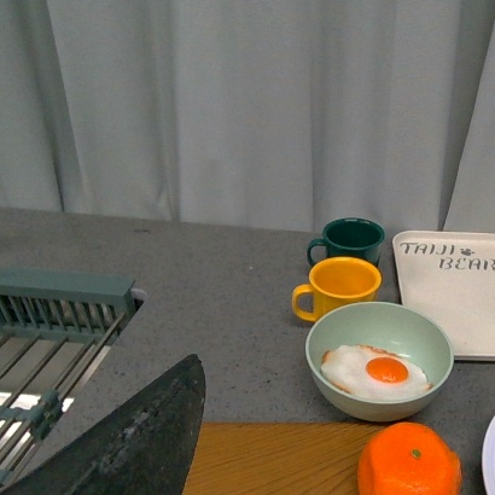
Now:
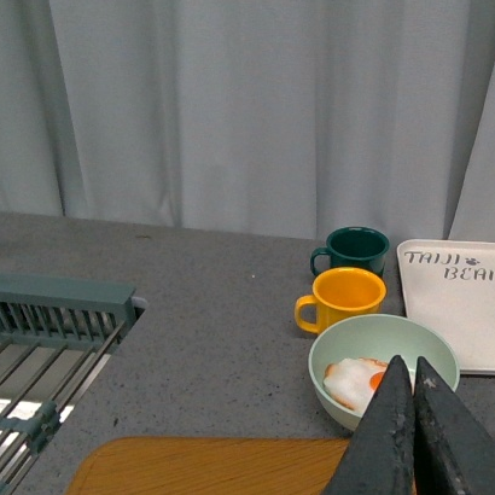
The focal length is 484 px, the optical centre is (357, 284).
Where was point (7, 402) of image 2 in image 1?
[8, 395]
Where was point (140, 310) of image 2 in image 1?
[140, 302]
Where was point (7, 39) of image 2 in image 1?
[5, 35]
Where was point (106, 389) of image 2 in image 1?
[108, 377]
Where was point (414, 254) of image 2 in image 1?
[410, 245]
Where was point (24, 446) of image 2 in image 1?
[28, 433]
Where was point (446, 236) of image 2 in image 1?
[441, 227]
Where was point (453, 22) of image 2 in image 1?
[445, 15]
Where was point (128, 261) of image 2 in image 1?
[127, 254]
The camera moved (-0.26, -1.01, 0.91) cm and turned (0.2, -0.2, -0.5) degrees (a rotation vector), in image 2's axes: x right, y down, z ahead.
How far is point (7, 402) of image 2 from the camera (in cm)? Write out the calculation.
Same point in image 1: (8, 395)
Lens distortion: too large to triangulate
Depth by eye ≈ 50.7 cm
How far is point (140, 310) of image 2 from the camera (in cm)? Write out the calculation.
Same point in image 1: (140, 302)
Lens distortion: small
Without the rotation = (140, 302) rotated by (-0.2, 0.2, 0.5) degrees = (142, 302)
Parallax in y = 302 − 310 = -8 px, too small to triangulate
Depth by eye ≈ 59.6 cm
